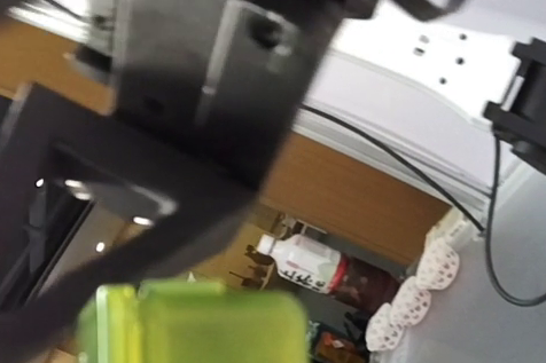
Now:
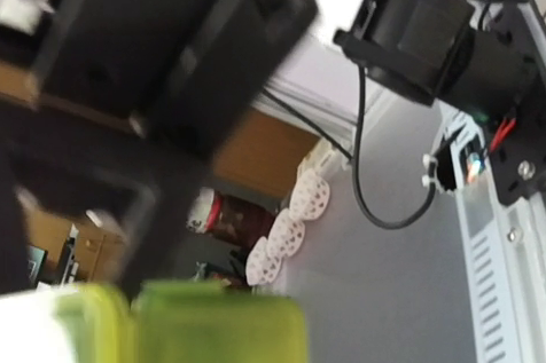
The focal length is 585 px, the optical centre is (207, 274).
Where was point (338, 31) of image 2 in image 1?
[489, 104]
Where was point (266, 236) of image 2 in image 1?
[390, 302]
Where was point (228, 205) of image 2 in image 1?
[354, 268]
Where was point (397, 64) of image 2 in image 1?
[544, 140]
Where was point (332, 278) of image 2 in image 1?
[456, 351]
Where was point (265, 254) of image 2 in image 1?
[388, 321]
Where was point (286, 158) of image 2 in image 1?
[415, 225]
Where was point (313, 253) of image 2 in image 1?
[438, 324]
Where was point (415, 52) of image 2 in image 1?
out of view
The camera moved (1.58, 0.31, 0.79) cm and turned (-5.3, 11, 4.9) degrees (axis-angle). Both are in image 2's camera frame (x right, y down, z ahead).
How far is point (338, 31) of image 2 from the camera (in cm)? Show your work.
Same point in image 1: (489, 104)
Lens distortion: too large to triangulate
Estimated depth ≈ 37.5 cm
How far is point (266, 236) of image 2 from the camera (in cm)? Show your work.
Same point in image 1: (390, 302)
Lens distortion: small
Corrected for the turn = (390, 302) rotated by (5.3, -11, -4.9) degrees = (272, 237)
Parallax in x = 272 − 266 = 6 px, too small to triangulate
Estimated depth ≈ 92.7 cm
